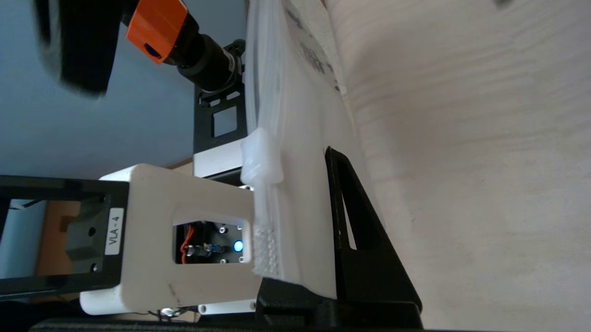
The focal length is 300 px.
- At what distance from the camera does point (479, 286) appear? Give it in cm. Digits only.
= 18
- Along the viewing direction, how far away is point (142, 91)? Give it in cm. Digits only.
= 98
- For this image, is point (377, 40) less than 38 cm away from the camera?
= Yes.
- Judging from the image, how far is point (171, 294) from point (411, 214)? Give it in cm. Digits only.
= 24
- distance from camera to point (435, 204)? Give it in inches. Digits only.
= 8
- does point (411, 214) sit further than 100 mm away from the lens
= Yes.
